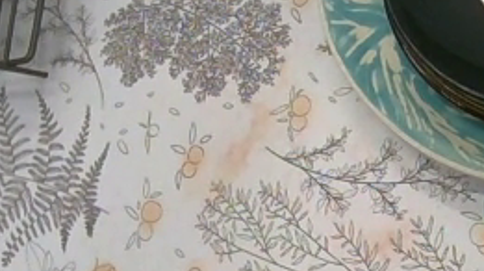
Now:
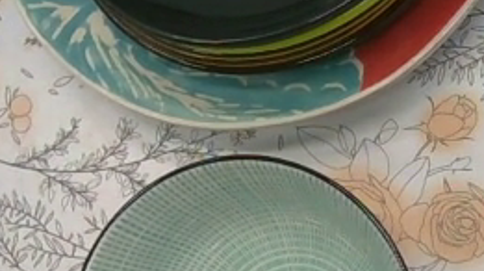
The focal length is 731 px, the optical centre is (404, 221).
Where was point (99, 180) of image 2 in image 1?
[354, 192]
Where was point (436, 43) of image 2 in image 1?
out of view
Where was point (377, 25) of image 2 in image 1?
out of view
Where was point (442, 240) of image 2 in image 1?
out of view
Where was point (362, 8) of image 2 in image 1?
out of view
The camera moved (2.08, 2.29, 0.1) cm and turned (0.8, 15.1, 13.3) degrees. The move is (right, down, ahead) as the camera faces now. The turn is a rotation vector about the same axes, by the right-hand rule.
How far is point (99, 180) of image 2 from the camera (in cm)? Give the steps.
Match in image 1: (354, 192)
Lens distortion: small
With the camera's turn undone = (354, 192) rotated by (-0.8, -15.1, -13.3) degrees = (149, 237)
Disparity in y = 237 − 180 = 57 px
Pixels from centre = 237 − 221 = 16 px
Depth = (focal length × move down − pixels from centre × move ahead) ÷ disparity = (731 × 2.29 − 16 × 0.1) ÷ 57 = (1673.99 − 1.6) ÷ 57 = 1672.39 ÷ 57 = 29.3 cm
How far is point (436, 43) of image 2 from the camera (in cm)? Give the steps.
Match in image 1: out of view, so can't triangulate
Depth ≈ 24.6 cm
